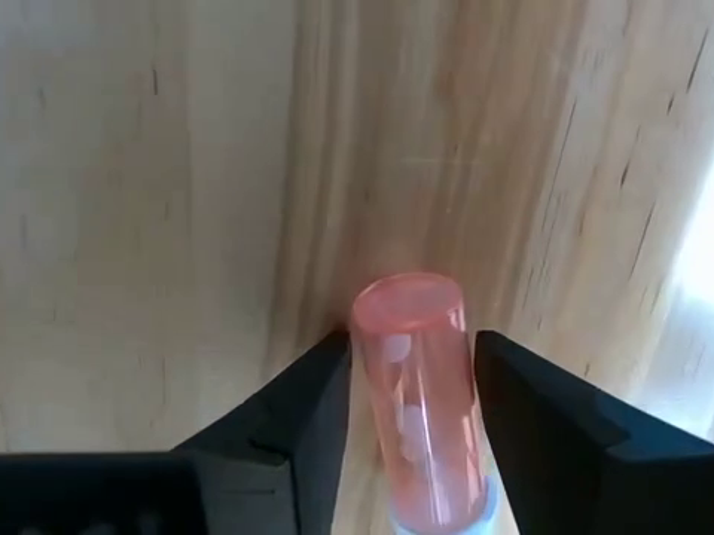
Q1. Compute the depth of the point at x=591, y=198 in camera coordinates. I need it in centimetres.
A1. 10.5cm

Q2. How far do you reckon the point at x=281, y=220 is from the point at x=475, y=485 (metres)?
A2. 0.075m

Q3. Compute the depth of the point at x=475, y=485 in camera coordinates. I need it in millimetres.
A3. 109mm

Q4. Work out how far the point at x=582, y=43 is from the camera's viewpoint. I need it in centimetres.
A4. 9.0cm

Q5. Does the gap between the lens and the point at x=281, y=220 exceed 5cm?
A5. yes

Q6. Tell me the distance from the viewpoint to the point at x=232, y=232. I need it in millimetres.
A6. 83mm

